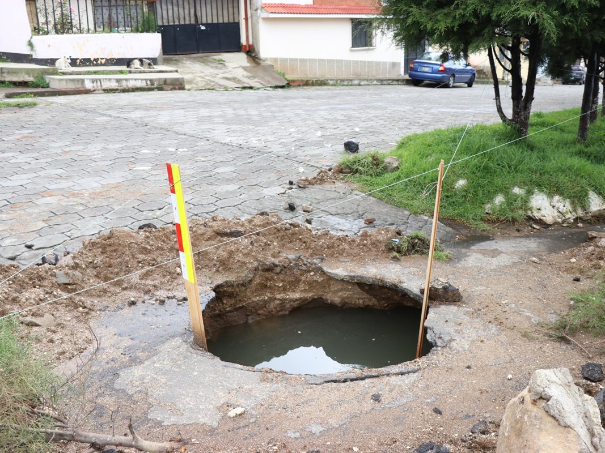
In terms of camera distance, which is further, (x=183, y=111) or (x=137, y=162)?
(x=183, y=111)

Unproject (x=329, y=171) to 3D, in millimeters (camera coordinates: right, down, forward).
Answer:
(372, -771, 7866)

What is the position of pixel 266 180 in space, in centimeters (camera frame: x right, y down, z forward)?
(-47, -61, 745)

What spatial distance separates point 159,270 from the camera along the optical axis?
16.8 feet

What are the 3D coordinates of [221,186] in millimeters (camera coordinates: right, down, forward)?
(-1027, -507, 7147)

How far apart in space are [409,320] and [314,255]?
1.10 metres

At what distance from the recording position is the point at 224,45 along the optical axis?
72.6 feet

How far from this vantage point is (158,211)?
20.5 ft

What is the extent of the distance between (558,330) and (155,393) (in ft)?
9.86

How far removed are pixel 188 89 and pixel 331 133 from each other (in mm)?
8054

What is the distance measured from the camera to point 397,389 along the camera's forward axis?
3.56 metres

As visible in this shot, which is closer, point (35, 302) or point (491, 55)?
point (35, 302)

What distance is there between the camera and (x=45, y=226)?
5.77m

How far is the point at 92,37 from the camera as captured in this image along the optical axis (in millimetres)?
17094

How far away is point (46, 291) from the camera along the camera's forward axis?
14.9 ft

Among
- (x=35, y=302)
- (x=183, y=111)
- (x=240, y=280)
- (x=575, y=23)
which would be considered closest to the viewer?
(x=35, y=302)

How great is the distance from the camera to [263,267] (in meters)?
5.33

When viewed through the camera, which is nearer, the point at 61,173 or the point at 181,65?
the point at 61,173

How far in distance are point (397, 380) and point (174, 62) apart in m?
18.4

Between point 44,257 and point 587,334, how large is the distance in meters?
4.53

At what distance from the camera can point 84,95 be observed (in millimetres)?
14796

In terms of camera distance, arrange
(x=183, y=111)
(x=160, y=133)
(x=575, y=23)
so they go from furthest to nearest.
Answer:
(x=183, y=111)
(x=160, y=133)
(x=575, y=23)

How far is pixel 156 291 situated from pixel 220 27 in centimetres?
1893
